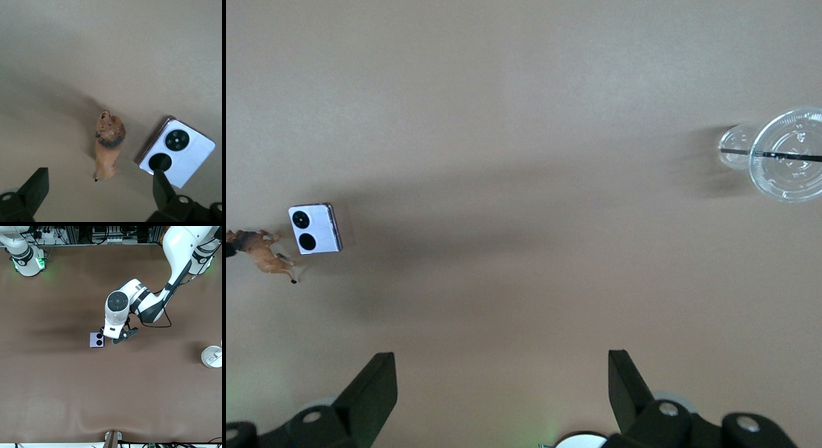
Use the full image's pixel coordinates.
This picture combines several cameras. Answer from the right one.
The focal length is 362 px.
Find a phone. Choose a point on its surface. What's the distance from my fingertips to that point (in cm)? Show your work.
Where the fingertips would meet: at (502, 357), depth ~ 16.4 cm
Phone: at (315, 228), depth ~ 61.0 cm
Forward = object depth - fingertip depth = 61.0 - 16.4 = 44.6 cm
Right of the fingertips ~ -34.9 cm
Down from the fingertips ~ -5.4 cm
Total distance = sqrt(forward**2 + right**2 + down**2) = sqrt(44.6**2 + (-34.9)**2 + (-5.4)**2) = 56.9 cm
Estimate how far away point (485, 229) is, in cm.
58.8
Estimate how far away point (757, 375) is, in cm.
59.6
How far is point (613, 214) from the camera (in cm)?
55.3
